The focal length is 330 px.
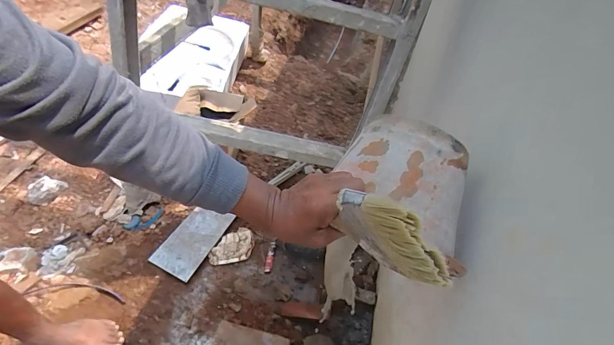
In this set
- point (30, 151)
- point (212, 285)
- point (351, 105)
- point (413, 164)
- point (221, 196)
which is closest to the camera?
point (221, 196)

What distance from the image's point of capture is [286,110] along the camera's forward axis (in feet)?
5.76

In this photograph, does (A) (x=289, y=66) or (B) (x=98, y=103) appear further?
(A) (x=289, y=66)

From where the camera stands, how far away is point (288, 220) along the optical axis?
364mm

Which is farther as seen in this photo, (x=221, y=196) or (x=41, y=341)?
(x=41, y=341)

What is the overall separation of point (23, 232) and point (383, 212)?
1.33 m

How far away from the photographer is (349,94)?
1877 mm

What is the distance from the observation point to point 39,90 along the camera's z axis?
0.23 meters

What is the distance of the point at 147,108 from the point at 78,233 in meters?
1.04

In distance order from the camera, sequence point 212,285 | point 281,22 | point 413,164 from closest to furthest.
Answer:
point 413,164
point 212,285
point 281,22

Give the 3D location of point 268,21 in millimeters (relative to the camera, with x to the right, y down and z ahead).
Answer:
(-286, -1115, 2436)

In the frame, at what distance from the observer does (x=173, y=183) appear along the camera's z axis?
0.33m

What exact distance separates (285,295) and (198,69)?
4.334ft

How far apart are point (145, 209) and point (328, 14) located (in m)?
0.89

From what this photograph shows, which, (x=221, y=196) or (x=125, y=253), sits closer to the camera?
(x=221, y=196)

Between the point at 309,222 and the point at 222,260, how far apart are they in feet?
2.79

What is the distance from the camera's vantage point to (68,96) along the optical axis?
0.25 metres

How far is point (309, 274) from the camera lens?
3.685ft

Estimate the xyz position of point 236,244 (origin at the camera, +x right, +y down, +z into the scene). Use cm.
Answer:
(-24.8, 25.1, 115.6)

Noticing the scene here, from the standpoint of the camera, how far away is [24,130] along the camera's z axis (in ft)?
0.86

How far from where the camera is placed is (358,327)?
3.366 feet

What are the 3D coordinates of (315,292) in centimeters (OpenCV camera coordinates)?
(2.8, 39.7, 108.8)

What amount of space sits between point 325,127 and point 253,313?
99.8cm
